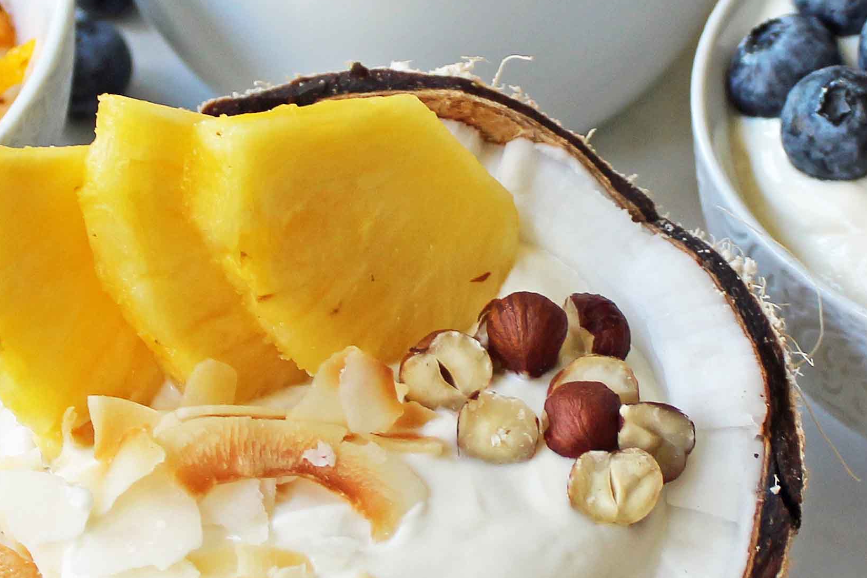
3D dist the pineapple slice near x=351, y=225 to the white ceramic bowl near x=484, y=0 (cm):
7.9
grip width for the pineapple slice near x=351, y=225 (cm):
4.7
